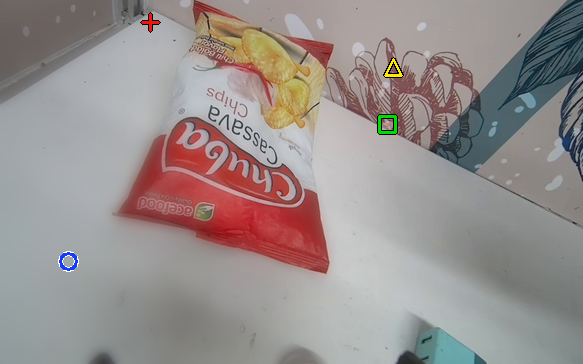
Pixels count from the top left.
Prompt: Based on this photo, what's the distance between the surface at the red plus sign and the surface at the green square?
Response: 16.0 in

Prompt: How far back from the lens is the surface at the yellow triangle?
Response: 18.8 in

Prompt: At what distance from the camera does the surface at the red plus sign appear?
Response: 16.3 in

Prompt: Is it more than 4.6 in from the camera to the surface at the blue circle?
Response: yes

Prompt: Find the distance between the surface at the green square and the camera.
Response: 20.9 in

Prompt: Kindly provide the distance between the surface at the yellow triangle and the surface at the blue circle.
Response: 18.8 in

